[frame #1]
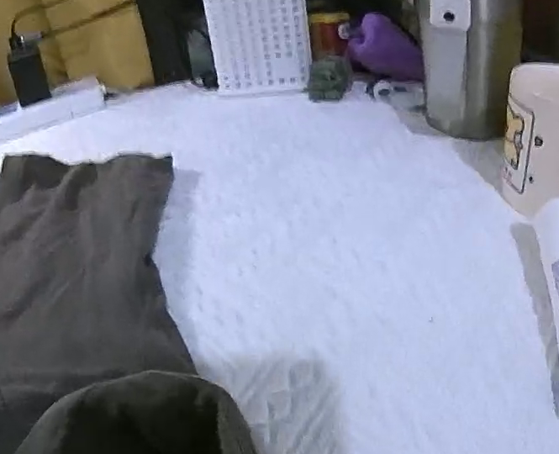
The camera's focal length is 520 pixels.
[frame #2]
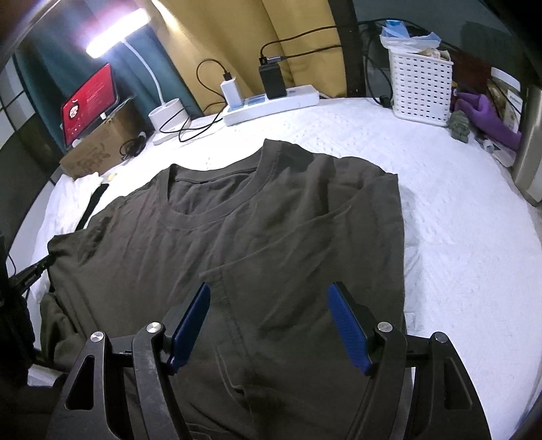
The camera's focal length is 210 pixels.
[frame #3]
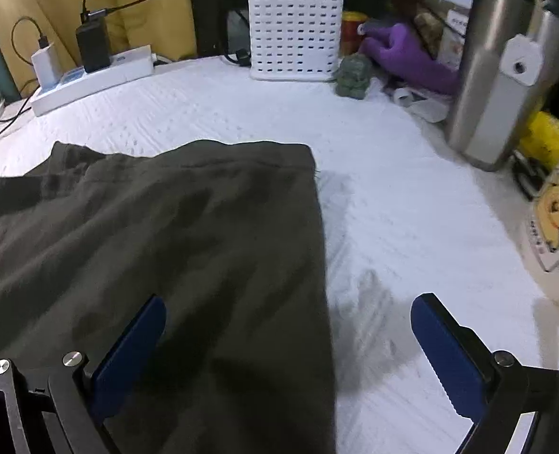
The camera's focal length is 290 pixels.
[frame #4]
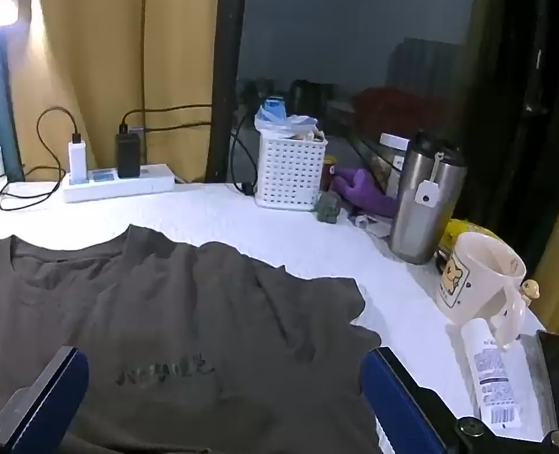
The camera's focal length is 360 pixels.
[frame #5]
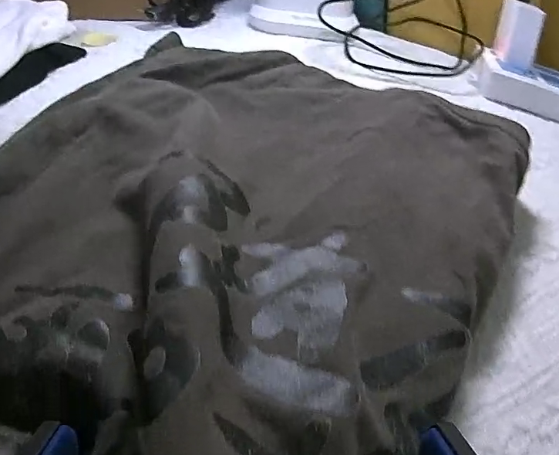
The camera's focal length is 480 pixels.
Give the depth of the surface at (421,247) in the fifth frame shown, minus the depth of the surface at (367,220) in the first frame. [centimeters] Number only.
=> -13.3
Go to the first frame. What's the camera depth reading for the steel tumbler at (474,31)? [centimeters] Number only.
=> 32.9
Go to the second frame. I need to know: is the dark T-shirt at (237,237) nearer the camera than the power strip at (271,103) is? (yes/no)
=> Yes
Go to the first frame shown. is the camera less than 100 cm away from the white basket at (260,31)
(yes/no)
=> Yes
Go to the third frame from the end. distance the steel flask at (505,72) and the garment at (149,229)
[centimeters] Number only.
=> 24.0
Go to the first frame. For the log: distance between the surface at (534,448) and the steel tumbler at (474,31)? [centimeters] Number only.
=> 27.9
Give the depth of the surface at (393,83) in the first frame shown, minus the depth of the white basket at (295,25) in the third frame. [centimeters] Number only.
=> 24.2
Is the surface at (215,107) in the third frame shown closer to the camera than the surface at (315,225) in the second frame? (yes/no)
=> No
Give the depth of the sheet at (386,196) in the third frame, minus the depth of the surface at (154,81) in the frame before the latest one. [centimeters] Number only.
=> -33.0
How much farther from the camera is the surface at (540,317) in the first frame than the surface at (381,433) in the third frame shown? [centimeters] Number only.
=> 11.6
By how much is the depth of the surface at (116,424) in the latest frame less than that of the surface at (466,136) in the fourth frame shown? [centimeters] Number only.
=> 89.8
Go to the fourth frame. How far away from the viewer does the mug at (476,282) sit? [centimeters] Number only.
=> 34.2
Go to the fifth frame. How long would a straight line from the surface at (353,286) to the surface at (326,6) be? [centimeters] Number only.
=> 36.5
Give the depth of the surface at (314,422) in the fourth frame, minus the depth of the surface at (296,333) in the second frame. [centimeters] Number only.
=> 10.7
